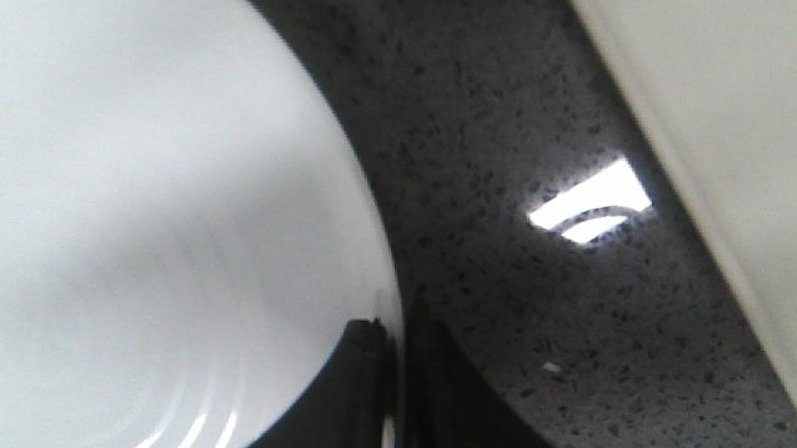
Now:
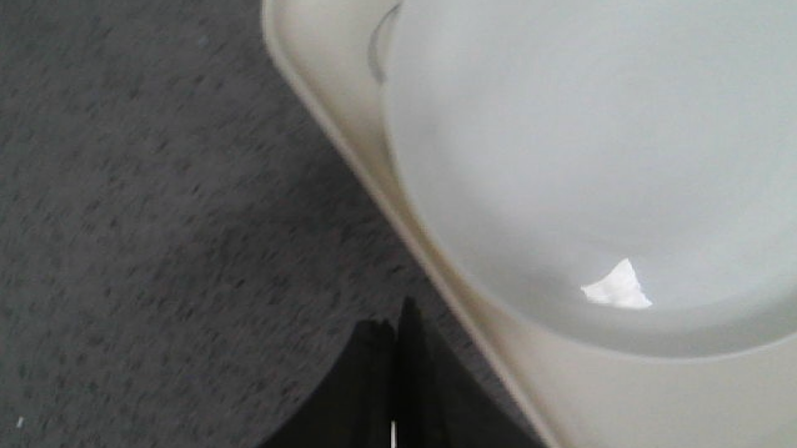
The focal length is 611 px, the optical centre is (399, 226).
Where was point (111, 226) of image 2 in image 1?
out of view
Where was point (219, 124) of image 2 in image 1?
out of view
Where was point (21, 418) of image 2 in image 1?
out of view
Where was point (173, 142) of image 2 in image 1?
out of view
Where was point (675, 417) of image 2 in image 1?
out of view
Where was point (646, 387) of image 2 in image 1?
out of view
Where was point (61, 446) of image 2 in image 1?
out of view
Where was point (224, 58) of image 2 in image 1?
out of view
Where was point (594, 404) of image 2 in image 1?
out of view
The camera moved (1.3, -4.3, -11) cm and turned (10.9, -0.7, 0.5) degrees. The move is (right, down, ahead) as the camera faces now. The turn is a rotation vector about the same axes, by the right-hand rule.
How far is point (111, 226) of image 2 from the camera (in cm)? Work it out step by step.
In image 1: out of view, so can't triangulate
Depth ≈ 25.8 cm
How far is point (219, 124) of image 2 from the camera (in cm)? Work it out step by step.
In image 1: out of view, so can't triangulate
Depth ≈ 25.4 cm
